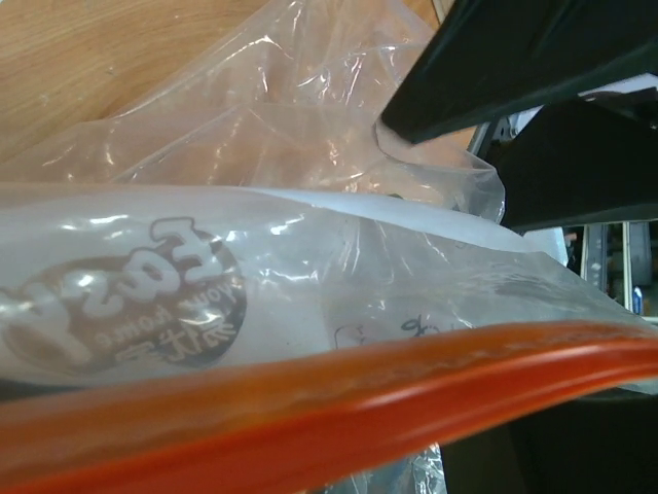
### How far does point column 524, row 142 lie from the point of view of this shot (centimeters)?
16.5

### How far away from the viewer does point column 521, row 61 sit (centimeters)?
8.6

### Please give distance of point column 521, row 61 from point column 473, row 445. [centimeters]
7.7

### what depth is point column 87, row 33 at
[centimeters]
12.4

